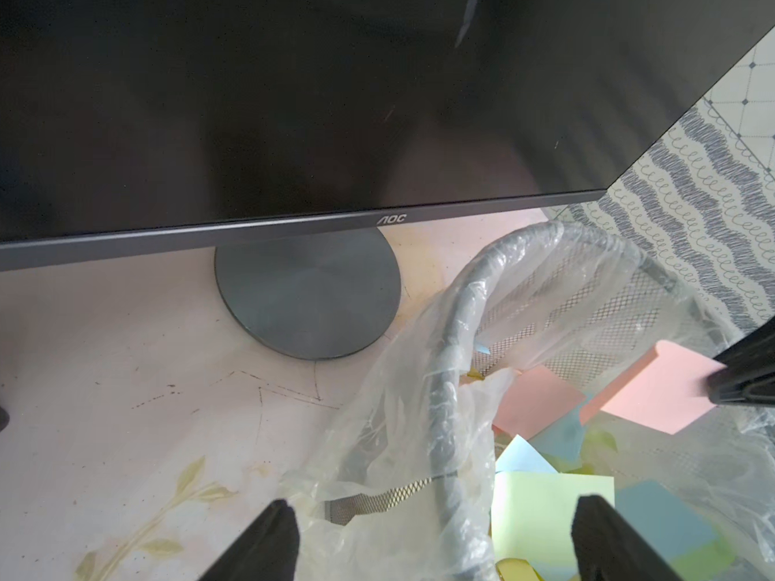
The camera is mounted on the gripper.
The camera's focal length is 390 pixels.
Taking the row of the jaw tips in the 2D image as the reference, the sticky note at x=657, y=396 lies above it.
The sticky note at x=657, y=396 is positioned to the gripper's right.
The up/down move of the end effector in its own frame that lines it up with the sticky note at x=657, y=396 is 4.2 centimetres down.
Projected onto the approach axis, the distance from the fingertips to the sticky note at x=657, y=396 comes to 9.4 centimetres.
